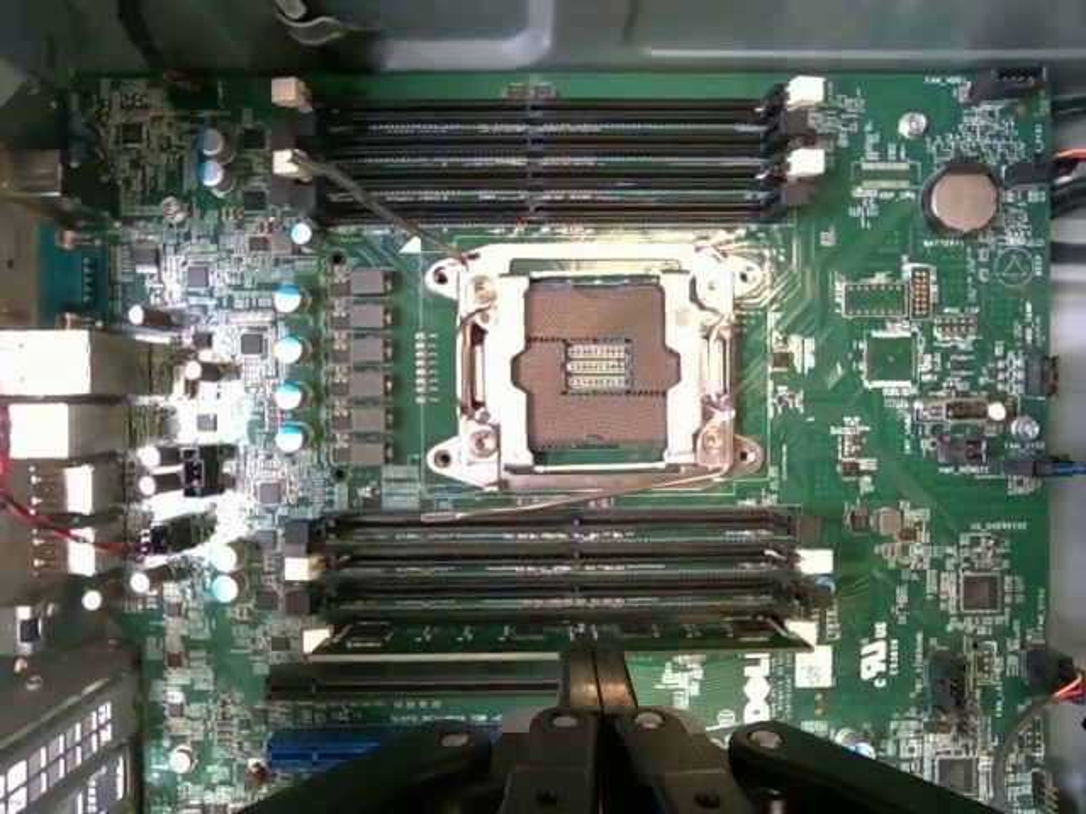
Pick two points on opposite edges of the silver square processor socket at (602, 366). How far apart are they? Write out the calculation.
True span ≈ 8.4 cm
Edge pixels: (457, 366), (733, 366)
Span in pixels = 733 − 457 = 276 px
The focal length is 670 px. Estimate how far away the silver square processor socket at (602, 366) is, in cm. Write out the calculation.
Depth = focal length × true span / span in pixels = 670 × 8.4 / 276 = 20.4 cm
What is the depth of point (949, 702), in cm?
20.7
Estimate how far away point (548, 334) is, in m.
0.205
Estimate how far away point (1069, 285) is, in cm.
21.5
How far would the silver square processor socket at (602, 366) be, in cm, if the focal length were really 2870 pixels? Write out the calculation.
Depth = focal length × true span / span in pixels = 2870 × 8.4 / 276 = 87.3 cm
